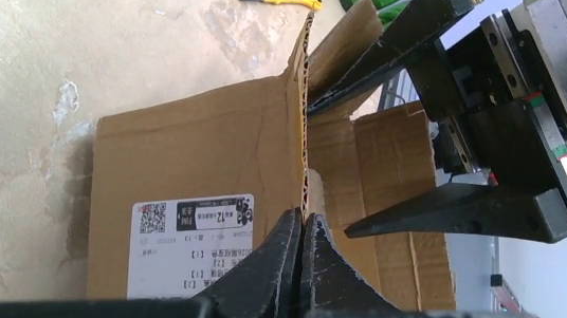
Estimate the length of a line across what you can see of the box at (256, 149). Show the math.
Physical span ≈ 20.9 cm
Edges: (95, 144), (431, 155)
Apparent span = √((431 − 95)² + (155 − 144)²) = 336 px
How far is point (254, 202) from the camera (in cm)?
18.9
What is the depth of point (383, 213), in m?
0.242
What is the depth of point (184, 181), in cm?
21.1
